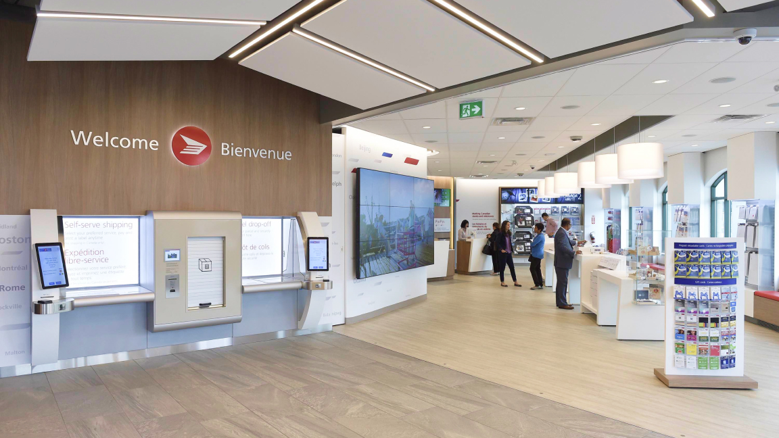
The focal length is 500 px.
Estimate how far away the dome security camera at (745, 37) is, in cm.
360.9
